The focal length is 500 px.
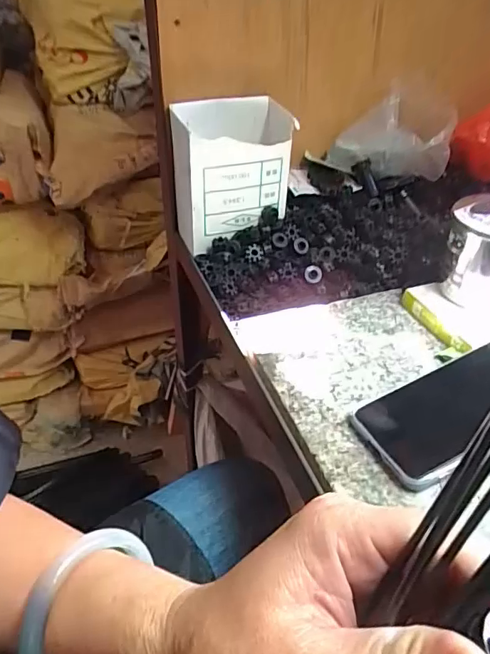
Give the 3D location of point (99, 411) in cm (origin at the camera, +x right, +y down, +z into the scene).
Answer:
(-38.9, 22.5, 134.3)

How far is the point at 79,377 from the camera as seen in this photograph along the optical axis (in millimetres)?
1346

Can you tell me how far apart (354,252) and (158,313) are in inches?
32.15

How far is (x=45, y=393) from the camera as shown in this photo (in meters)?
1.345

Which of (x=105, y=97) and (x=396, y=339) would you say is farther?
(x=105, y=97)

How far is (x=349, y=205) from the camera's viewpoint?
585mm

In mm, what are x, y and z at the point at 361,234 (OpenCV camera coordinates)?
(133, -106, 575)

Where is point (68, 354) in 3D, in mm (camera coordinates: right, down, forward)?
(-456, 71, 1301)

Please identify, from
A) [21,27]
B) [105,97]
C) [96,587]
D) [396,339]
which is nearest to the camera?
[96,587]

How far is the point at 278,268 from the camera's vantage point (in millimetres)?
561

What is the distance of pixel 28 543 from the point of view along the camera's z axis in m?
0.237

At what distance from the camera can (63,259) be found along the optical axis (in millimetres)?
1038

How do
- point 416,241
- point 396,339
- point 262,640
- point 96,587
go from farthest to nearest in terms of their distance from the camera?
point 416,241 > point 396,339 > point 96,587 > point 262,640

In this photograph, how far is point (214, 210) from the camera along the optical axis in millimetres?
556

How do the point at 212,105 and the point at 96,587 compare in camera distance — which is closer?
the point at 96,587

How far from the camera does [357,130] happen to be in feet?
1.955

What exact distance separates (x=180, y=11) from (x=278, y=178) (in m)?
0.192

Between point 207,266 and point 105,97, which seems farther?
point 105,97

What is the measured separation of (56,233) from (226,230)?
621 mm

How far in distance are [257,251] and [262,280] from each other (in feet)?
0.116

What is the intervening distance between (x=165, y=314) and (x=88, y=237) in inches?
11.49

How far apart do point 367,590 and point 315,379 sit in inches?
10.19

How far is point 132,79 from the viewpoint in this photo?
87.5cm
